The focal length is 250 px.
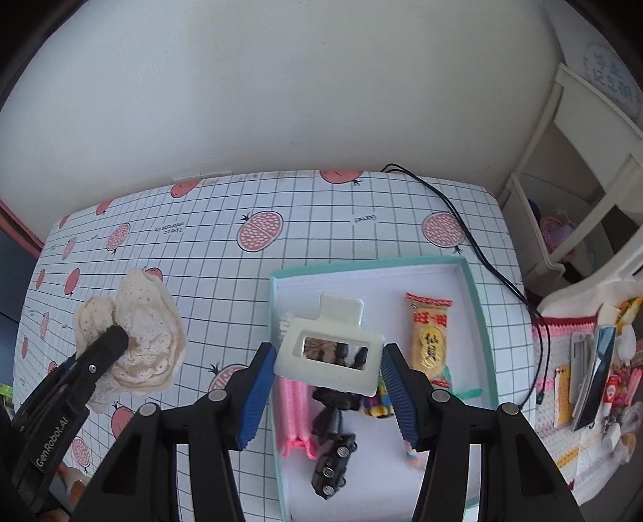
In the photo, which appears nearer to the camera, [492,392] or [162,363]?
[162,363]

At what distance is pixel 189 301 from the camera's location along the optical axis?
29.1 cm

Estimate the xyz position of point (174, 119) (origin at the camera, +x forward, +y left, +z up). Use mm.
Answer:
(335, 290, 315)

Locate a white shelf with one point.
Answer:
[579, 169]

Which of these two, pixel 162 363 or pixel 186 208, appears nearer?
pixel 162 363

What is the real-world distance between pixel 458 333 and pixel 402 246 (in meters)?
0.130

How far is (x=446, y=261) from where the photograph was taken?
266 mm

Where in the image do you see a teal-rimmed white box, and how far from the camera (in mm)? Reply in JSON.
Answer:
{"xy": [480, 317], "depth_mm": 231}

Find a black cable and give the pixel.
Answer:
(462, 225)

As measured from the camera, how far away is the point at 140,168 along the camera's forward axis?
1.412 ft

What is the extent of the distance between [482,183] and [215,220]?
0.520 m

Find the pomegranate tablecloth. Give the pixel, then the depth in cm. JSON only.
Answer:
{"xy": [322, 237], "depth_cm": 31.7}

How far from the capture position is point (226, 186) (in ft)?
1.230

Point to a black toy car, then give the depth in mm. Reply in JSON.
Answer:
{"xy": [336, 464], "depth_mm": 178}

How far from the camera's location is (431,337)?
0.224 meters

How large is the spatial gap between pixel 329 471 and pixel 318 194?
34.9 centimetres

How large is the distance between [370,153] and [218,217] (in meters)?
0.292

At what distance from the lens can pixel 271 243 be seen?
1.047 ft

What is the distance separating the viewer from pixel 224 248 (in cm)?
32.3

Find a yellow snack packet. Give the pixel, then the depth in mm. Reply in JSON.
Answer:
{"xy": [430, 337], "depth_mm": 224}

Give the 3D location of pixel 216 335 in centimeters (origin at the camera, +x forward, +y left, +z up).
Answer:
(27.1, 12.9, -6.4)

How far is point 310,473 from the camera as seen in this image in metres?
0.198

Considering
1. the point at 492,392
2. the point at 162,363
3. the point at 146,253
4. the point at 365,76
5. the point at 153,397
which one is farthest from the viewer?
the point at 146,253
